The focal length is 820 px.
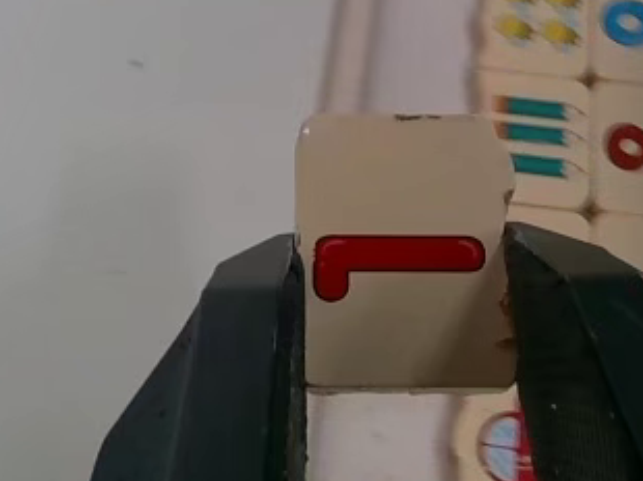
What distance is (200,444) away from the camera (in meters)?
0.065

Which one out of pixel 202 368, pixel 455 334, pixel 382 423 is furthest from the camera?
pixel 382 423

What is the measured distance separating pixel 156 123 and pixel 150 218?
0.026 meters

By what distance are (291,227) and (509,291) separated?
0.328 ft

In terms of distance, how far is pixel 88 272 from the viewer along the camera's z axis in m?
0.190

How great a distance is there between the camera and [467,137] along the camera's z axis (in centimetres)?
10.2

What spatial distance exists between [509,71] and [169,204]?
90mm

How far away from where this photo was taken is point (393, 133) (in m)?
0.103

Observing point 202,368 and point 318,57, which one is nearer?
point 202,368

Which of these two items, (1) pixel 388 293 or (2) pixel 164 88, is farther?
(2) pixel 164 88

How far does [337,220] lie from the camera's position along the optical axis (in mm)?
100

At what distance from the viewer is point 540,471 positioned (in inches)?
3.50

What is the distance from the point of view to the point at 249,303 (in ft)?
0.264

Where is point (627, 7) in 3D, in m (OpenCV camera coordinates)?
(0.080, -0.061, 0.207)

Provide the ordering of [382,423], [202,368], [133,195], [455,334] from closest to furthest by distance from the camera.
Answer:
1. [202,368]
2. [455,334]
3. [382,423]
4. [133,195]

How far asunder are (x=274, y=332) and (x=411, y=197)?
32 mm

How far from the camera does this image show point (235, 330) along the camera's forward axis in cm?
7.6

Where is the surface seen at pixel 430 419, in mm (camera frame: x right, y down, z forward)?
(22, 37, 172)

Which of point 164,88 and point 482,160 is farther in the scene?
point 164,88

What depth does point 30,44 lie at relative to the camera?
213mm

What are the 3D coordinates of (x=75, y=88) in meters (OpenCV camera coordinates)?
(-0.063, -0.039, 0.208)
